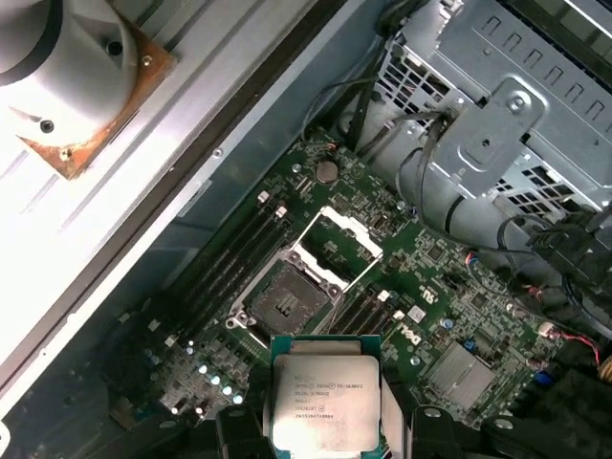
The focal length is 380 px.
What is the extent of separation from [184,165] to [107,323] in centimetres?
15.3

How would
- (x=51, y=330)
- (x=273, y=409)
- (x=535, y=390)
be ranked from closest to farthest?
(x=273, y=409) → (x=51, y=330) → (x=535, y=390)

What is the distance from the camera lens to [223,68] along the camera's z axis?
0.373 metres

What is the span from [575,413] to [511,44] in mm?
276

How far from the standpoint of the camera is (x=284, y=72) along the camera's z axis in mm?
199

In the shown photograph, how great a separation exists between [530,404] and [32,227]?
0.494 m

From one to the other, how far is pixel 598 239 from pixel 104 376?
0.389 metres

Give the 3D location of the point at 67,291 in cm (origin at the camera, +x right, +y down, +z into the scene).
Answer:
(-12.3, 3.0, 19.5)

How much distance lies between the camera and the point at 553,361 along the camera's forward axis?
1.099 ft

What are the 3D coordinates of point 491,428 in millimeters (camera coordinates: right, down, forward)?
(52, 54, 104)

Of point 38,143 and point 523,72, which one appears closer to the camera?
point 523,72

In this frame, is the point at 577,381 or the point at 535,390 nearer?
the point at 577,381

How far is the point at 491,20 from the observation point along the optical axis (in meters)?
0.269

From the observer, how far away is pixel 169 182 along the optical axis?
197 mm

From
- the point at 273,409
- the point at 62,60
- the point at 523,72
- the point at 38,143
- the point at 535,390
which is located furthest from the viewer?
the point at 38,143

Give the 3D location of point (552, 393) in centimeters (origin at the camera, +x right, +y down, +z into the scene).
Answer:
(20.6, 13.3, 31.1)

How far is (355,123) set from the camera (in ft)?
1.174

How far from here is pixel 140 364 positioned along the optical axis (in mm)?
341

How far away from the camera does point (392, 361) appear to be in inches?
13.43

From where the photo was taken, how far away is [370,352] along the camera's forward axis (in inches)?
6.25

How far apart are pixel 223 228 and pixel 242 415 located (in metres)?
0.252

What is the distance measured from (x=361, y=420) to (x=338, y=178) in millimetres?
235
